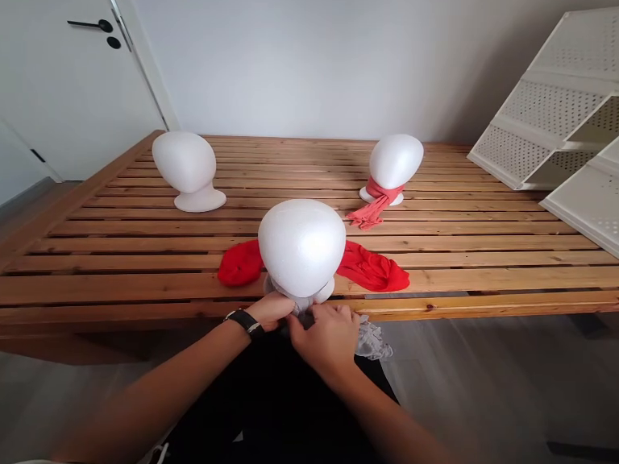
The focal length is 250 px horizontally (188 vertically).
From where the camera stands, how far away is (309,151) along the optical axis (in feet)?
4.00

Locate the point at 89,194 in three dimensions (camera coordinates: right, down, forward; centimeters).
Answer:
(-75.6, -17.1, 86.3)

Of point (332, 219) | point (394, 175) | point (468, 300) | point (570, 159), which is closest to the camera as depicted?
point (332, 219)

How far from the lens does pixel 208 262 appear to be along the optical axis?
65.1 centimetres

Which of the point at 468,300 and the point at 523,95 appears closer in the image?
the point at 468,300

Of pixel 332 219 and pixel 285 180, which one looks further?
pixel 285 180

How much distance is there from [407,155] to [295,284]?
61.0 cm

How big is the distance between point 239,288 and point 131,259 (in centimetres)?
31.5

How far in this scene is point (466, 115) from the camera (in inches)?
58.74

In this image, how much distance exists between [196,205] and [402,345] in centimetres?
101.9

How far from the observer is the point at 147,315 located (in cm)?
53.4

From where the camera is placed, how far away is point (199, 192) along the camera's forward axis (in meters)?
0.78

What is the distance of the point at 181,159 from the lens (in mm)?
673

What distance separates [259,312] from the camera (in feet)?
1.35

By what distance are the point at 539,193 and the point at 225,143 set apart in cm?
144.1

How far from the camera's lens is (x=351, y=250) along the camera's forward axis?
2.241 ft

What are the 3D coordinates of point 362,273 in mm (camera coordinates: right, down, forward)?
(129, 134, 612)

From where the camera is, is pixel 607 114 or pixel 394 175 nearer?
pixel 394 175

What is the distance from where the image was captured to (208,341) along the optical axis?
14.76 inches

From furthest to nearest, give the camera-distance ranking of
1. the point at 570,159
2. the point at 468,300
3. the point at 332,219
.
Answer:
the point at 570,159 → the point at 468,300 → the point at 332,219

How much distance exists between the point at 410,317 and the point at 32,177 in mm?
2371

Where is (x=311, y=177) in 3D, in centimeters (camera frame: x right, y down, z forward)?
(1.0, -29.8, 102.5)

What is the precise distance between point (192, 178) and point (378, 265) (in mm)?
589
